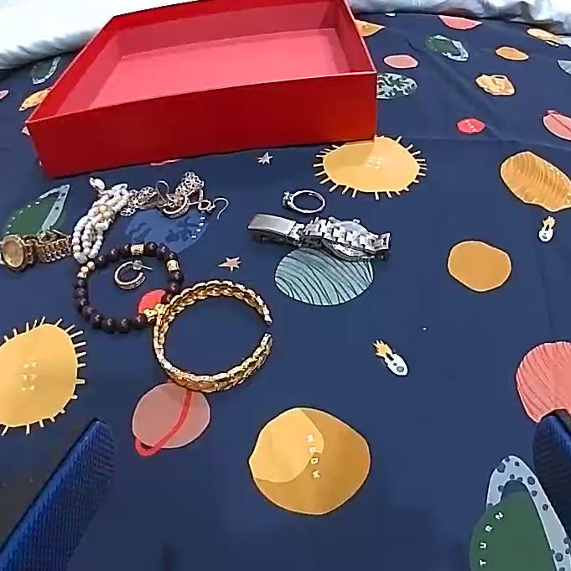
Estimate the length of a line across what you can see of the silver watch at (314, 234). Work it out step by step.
Real span ~ 7.7 cm
Endpoints: (247, 225), (389, 246)
Span in the image = sqrt((389 - 247)**2 + (246 - 225)**2) = 144 px
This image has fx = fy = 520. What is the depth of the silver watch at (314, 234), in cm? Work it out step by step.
Distance from the camera = focal length * real span / span in the image = 520 * 7.7 / 144 = 27.8 cm
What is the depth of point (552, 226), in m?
0.283
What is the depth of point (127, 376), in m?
0.227
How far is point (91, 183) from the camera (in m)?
0.304
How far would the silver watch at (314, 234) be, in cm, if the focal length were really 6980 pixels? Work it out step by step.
Distance from the camera = focal length * real span / span in the image = 6980 * 7.7 / 144 = 373.2 cm
